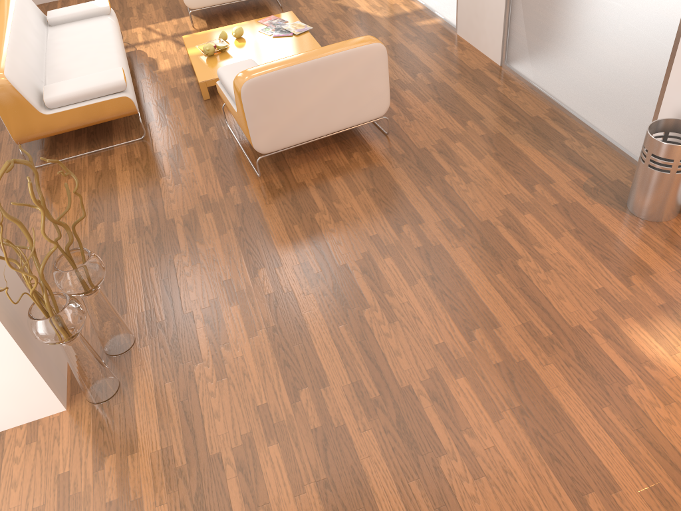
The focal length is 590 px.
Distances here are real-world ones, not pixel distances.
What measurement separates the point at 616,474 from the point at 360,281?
1.37 meters

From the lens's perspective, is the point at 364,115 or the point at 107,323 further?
the point at 364,115

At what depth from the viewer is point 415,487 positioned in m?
2.10

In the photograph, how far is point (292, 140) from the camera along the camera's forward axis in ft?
11.6

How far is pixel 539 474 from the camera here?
2092 mm

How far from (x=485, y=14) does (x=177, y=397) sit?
3537mm

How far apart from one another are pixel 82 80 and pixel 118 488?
2852 millimetres

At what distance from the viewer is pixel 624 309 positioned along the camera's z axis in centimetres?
260

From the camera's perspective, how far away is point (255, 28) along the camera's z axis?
5090 millimetres

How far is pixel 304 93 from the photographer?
339 cm

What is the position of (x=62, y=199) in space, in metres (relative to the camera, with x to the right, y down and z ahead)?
(-1.75, -0.35, 3.72)

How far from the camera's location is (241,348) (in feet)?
8.74

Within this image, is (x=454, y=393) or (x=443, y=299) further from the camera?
(x=443, y=299)

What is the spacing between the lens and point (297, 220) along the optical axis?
3.31 metres

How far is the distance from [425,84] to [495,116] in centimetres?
69

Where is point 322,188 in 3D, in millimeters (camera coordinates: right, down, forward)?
(-109, -397, 3505)

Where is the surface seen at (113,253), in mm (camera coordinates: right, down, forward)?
(-1258, -13, 3266)

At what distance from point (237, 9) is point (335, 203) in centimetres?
349

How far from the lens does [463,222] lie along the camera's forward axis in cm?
314

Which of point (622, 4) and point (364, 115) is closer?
point (622, 4)

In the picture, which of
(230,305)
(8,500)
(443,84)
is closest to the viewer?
(8,500)

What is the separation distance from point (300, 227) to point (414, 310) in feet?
2.89

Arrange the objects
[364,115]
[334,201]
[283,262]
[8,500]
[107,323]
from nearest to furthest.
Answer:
[8,500] < [107,323] < [283,262] < [334,201] < [364,115]
